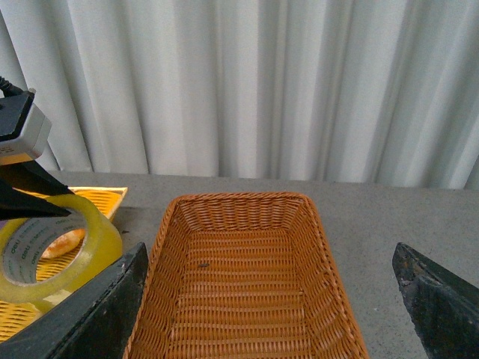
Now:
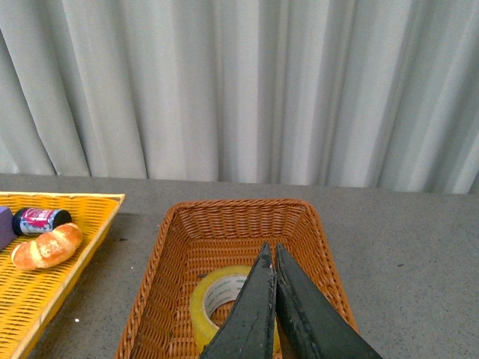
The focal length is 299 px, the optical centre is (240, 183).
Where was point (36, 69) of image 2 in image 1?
[40, 65]
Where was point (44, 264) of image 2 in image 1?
[49, 254]
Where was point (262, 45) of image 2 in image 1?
[261, 42]
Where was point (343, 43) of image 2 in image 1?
[340, 41]
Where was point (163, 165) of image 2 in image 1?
[164, 161]
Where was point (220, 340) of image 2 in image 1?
on the gripper
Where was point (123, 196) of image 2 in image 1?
[125, 189]
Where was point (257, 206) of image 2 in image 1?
[257, 198]
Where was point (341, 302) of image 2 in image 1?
[337, 288]
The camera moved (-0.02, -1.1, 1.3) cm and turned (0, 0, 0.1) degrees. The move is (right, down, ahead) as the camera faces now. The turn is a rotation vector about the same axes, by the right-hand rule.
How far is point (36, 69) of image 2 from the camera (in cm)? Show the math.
In image 1: (40, 65)
Lens distortion: small
Without the rotation = (40, 65) rotated by (0, 0, -0.1) degrees = (40, 65)
Shift in x = 40 - 36 = 4 px, too small to triangulate
Depth ≈ 57.5 cm
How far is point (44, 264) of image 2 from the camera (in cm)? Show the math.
In image 1: (49, 254)
Lens distortion: small
Without the rotation = (49, 254) rotated by (0, 0, -0.1) degrees = (49, 254)
Shift in y = 254 - 264 = -10 px
Pixels from centre = 254 - 183 = 71 px
Depth = (focal length × move down - pixels from centre × move ahead) / shift = (299 × (-1.1) - 71 × 1.3) / (-10) = (-328.9 - 92.3) / (-10) = -421.2 / (-10) = 42.1 cm
